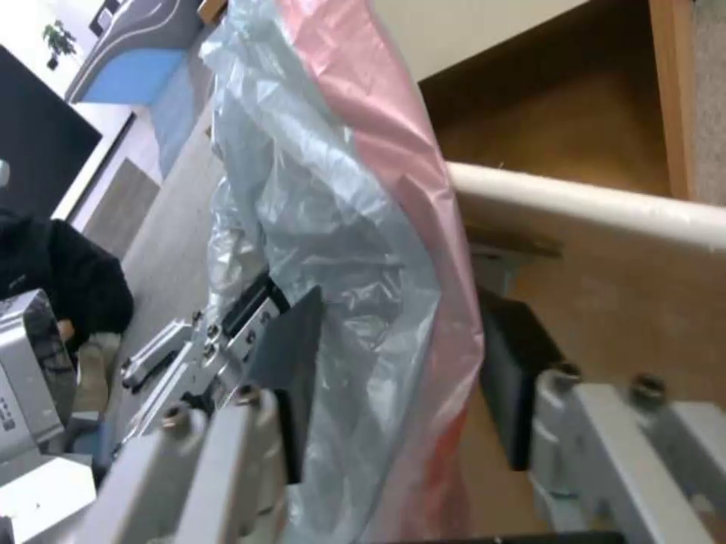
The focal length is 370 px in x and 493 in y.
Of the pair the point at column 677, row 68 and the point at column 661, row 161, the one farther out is the point at column 661, row 161.
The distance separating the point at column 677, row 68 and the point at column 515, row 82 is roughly 0.349 metres.
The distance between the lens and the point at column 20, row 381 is 0.138 metres.
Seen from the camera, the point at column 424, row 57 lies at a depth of 0.370 metres.
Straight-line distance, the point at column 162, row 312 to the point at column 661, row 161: 1.519 metres.
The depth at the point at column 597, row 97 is 0.506 metres.
